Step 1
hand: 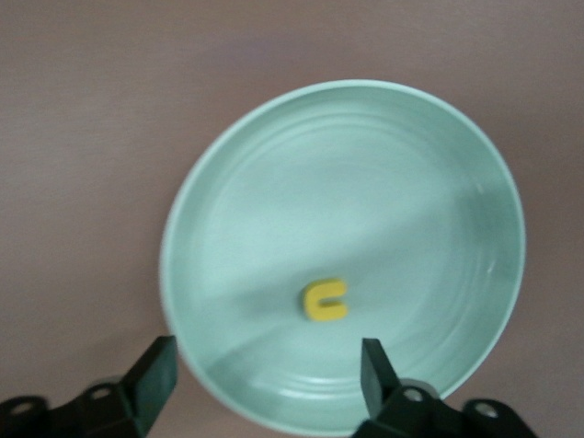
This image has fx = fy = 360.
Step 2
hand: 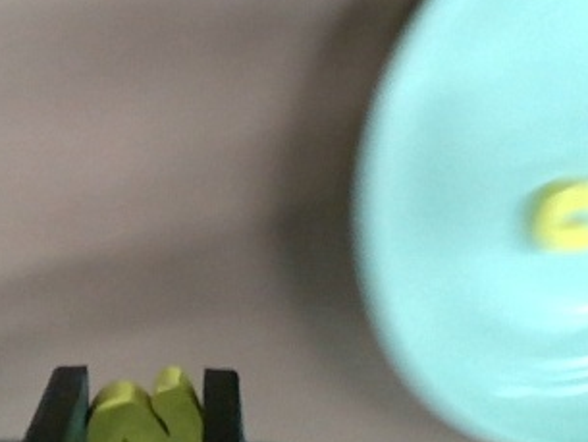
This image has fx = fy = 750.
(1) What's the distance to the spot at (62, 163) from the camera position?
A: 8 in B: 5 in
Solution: A
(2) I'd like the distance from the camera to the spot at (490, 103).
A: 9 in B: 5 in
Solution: A
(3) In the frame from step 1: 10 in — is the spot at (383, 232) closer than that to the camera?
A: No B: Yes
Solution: B
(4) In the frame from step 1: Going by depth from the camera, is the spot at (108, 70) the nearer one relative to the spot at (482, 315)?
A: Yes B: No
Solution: A
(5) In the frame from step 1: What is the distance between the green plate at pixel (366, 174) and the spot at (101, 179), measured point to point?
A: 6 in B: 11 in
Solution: A
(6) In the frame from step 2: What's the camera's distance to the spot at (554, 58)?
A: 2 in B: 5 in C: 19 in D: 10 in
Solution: D
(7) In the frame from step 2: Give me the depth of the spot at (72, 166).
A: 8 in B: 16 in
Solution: A
